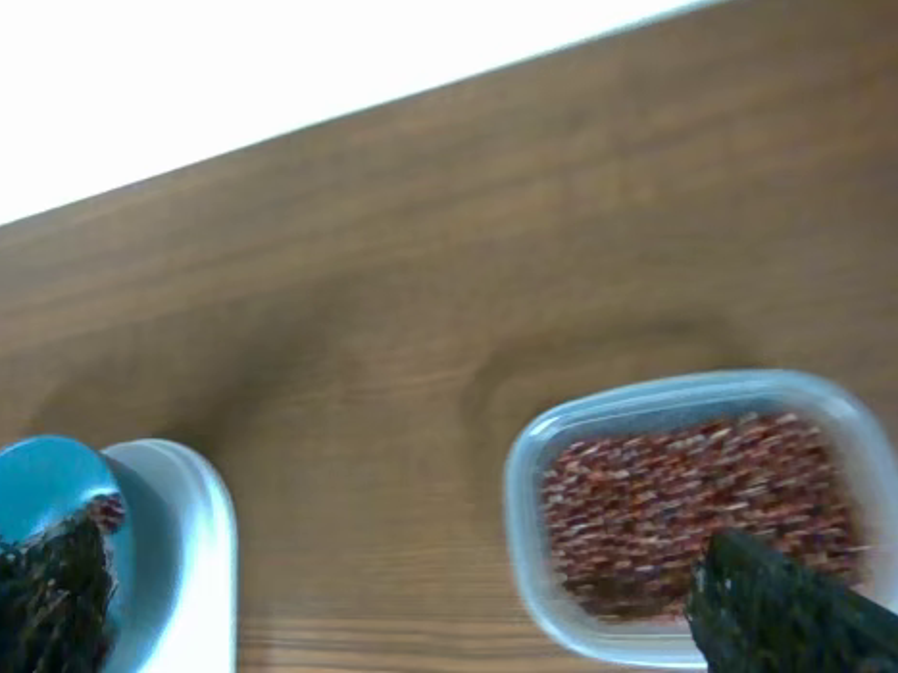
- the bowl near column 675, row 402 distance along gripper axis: 18.3 centimetres.
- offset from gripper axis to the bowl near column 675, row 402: Right 12.6 centimetres, down 8.5 centimetres.
